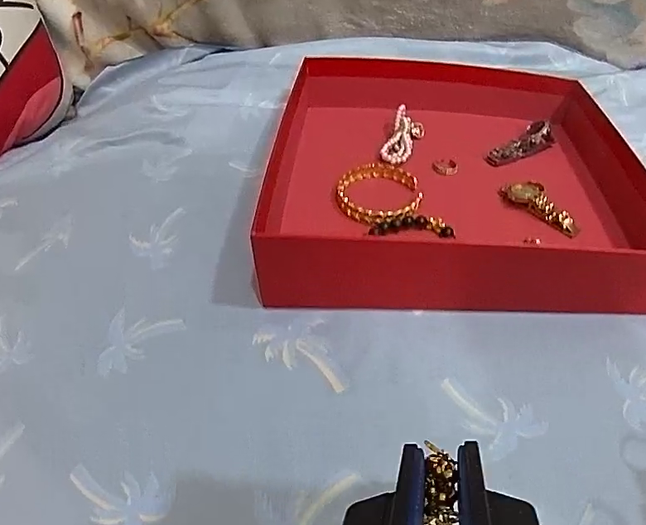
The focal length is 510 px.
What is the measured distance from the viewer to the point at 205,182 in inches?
14.41

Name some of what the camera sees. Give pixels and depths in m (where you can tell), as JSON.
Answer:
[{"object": "gold watch", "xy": [539, 204], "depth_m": 0.318}, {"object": "sparkly clip", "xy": [523, 142], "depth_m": 0.381}, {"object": "gold bangle", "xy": [375, 190]}, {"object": "bed", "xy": [108, 368], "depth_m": 0.241}, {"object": "pearl strand", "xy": [400, 132]}, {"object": "bunched gold chain", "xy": [440, 505]}]

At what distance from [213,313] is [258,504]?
0.361 feet

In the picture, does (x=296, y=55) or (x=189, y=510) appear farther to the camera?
(x=296, y=55)

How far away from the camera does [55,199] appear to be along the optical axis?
14.24 inches

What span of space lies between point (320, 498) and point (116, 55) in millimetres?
543

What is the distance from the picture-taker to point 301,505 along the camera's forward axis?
186 mm

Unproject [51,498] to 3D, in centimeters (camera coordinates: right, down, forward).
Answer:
(-12.7, 9.7, 18.7)

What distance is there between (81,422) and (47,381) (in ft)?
0.122

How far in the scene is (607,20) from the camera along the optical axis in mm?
456

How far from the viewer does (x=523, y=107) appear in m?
0.420

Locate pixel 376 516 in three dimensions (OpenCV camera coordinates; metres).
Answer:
(0.009, 0.049, 0.089)

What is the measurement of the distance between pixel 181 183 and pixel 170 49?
25.6 centimetres

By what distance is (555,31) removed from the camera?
48.5 cm

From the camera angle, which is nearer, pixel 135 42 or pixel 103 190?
pixel 103 190

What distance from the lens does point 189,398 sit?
0.745 feet

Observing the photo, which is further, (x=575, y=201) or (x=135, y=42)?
(x=135, y=42)

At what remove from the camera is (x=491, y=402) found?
0.219 m
